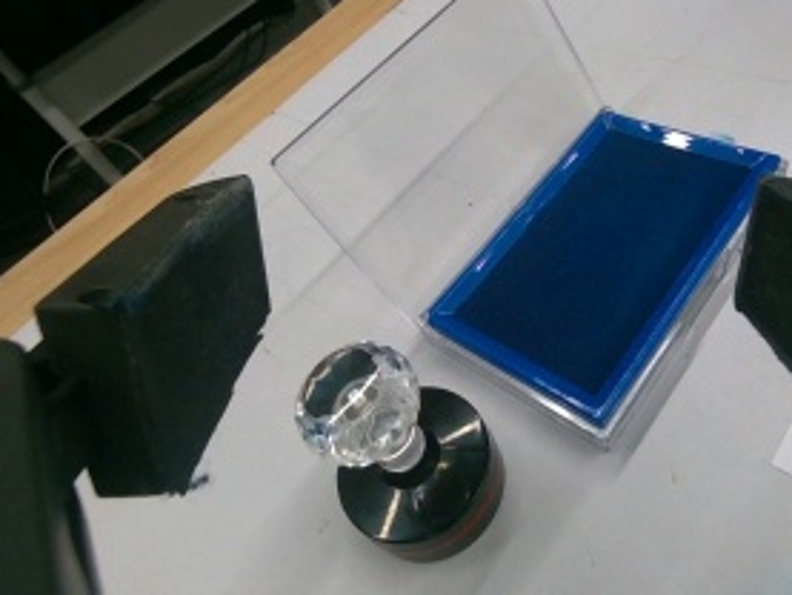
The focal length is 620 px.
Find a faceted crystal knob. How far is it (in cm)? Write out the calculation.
Location: (358, 401)
Edge pixels: (295, 407), (418, 407)
Span in pixels = 418 - 295 = 123 px
Real span ≈ 3.3 cm
Depth = focal length × real span / span in pixels = 620 × 3.3 / 123 = 16.6 cm
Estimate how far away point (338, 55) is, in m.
0.433
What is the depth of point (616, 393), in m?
0.204
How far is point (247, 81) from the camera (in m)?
0.486
